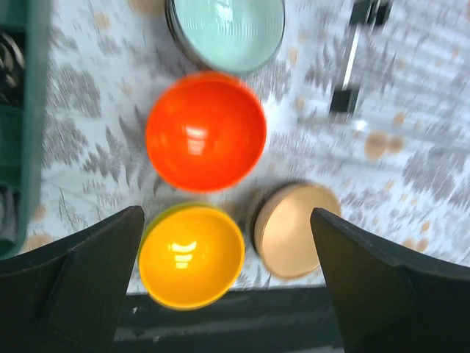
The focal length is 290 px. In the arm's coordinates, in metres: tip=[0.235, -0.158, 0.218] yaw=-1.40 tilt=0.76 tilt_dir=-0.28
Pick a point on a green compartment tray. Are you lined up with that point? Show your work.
Green compartment tray: at (25, 18)
Spot straight below the gripper: (173, 170)
Gap right in the picture ~ -0.102 m
Gap up in the picture ~ 0.114 m
Picture right, in the arm's axes = (cos(yaw), sin(yaw)) = (cos(-1.40), sin(-1.40)) = (0.170, -0.985)
Picture up, in the arm's axes = (-sin(yaw), cos(yaw)) = (0.985, 0.170)
Move = gap right * picture right + gap up * picture up = -0.102 * (0.170, -0.985) + 0.114 * (0.985, 0.170) = (0.095, 0.120) m
Target = tip + move = (0.235, -0.158) + (0.095, 0.120) = (0.330, -0.038) m
Distance to move = sqrt(0.095**2 + 0.120**2) = 0.153 m
Lined up (within 0.02 m)? 0.153 >= 0.02, so no
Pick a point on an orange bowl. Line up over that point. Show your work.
Orange bowl: at (206, 132)
Spot straight below the gripper: (173, 170)
Gap right in the picture ~ 0.037 m
Gap up in the picture ~ 0.034 m
Picture right, in the arm's axes = (cos(yaw), sin(yaw)) = (cos(-1.40), sin(-1.40)) = (0.170, -0.985)
Picture up, in the arm's axes = (-sin(yaw), cos(yaw)) = (0.985, 0.170)
Move = gap right * picture right + gap up * picture up = 0.037 * (0.170, -0.985) + 0.034 * (0.985, 0.170) = (0.040, -0.031) m
Target = tip + move = (0.235, -0.158) + (0.040, -0.031) = (0.275, -0.189) m
Distance to move = sqrt(0.040**2 + (-0.031)**2) = 0.051 m
Lined up to begin with (within 0.02 m)? 0.051 >= 0.02, so no
